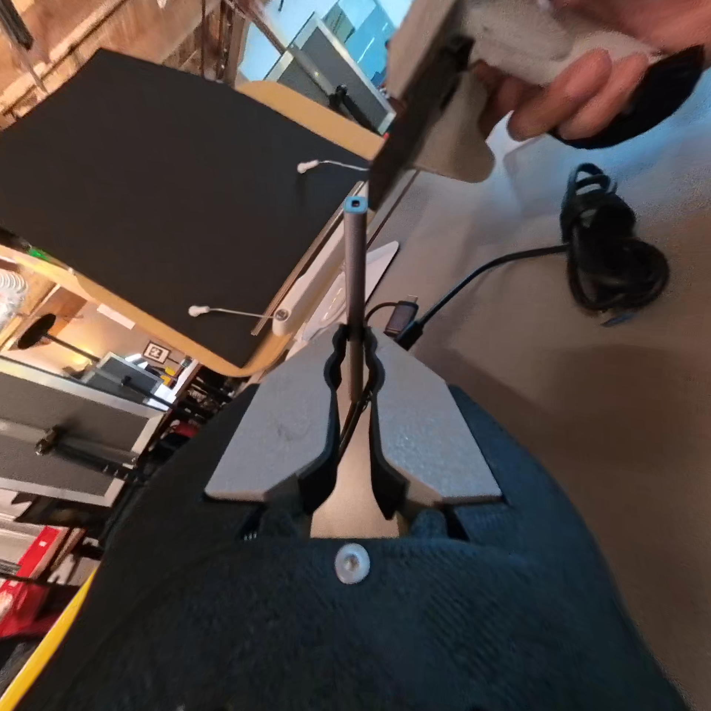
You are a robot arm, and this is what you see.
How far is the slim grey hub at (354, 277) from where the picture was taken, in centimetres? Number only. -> 12.2
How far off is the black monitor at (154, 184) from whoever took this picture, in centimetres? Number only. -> 33.7
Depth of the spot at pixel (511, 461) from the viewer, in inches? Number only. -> 2.8
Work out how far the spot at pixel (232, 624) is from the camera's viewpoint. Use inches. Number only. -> 1.7
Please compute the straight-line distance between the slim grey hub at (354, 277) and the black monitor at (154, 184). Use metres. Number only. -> 0.352
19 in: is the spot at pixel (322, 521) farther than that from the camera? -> no
